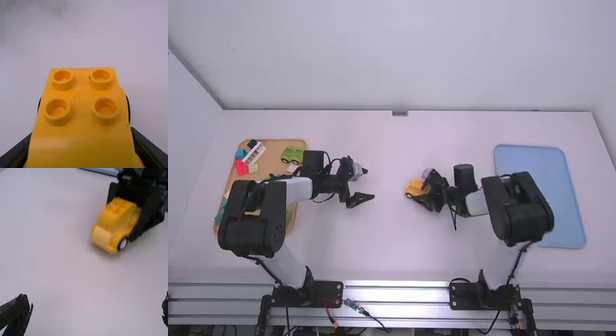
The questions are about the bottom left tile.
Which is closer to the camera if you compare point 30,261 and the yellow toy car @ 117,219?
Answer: the yellow toy car @ 117,219
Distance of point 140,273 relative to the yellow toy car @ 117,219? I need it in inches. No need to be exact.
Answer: 4in
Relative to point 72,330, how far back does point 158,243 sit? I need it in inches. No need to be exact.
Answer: 4in
